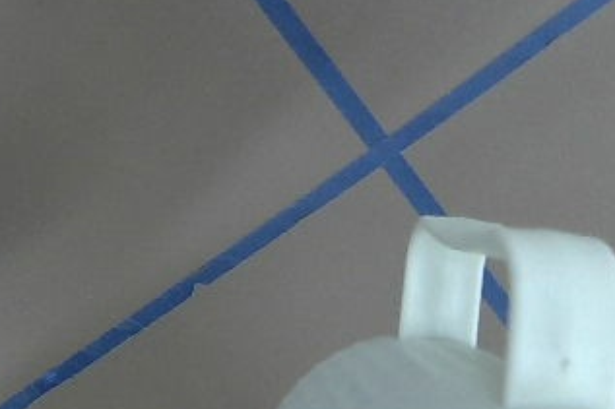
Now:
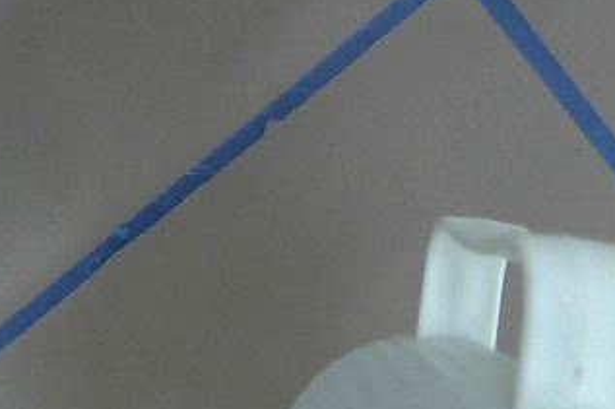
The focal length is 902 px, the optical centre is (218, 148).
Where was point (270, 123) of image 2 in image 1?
[197, 286]
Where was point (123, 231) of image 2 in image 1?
[50, 375]
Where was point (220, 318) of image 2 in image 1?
out of view
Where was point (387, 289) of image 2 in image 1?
out of view
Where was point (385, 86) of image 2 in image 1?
[307, 260]
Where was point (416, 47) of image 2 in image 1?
[338, 227]
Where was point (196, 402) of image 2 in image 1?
out of view
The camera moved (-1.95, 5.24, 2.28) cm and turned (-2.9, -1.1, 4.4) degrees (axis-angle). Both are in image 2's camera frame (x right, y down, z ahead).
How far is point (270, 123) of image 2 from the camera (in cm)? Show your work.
In image 1: (197, 286)
Lens distortion: small
Corrected for the turn = (197, 286) rotated by (2.9, 1.1, -4.4) degrees = (223, 240)
Shift in y = 240 - 123 = 117 px
Pixels from centre = 240 - 148 = 92 px
Depth = (focal length * move down - pixels from centre * move ahead) / shift = (902 * 5.24 - 92 * 2.28) / 117 = (4726.48 - 209.76) / 117 = 4516.72 / 117 = 38.6 cm
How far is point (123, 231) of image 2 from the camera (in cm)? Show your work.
In image 1: (50, 375)
Lens distortion: small
Corrected for the turn = (50, 375) rotated by (2.9, 1.1, -4.4) degrees = (86, 338)
Shift in y = 338 - 231 = 107 px
Pixels from centre = 338 - 148 = 190 px
Depth = (focal length * move down - pixels from centre * move ahead) / shift = (902 * 5.24 - 190 * 2.28) / 107 = (4726.48 - 433.2) / 107 = 4293.28 / 107 = 40.1 cm
